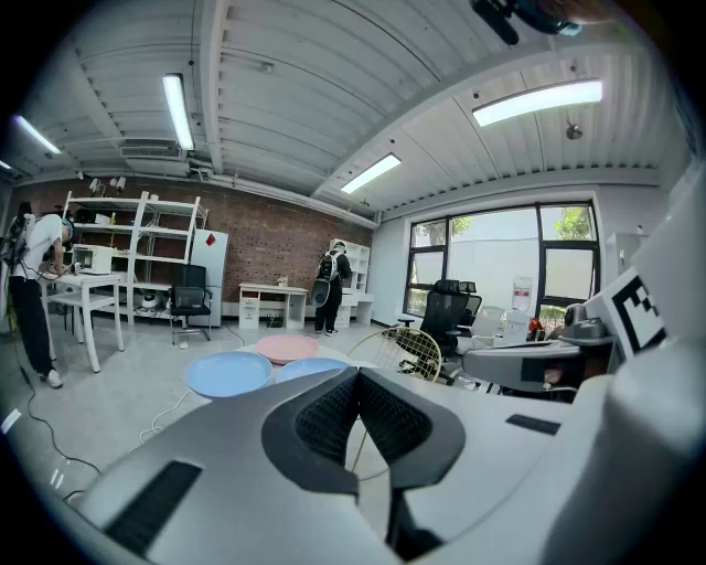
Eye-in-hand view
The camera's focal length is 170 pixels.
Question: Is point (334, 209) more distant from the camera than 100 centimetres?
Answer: yes

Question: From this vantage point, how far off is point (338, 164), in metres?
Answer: 2.156 metres from the camera.

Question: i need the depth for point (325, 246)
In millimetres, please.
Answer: Looks like 3556 millimetres.

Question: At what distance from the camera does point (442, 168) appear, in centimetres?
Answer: Roughly 194.5 centimetres from the viewpoint.

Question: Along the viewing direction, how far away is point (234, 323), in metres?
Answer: Depth: 2.387 metres.

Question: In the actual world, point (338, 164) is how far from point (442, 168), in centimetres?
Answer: They're about 153.2 centimetres apart.

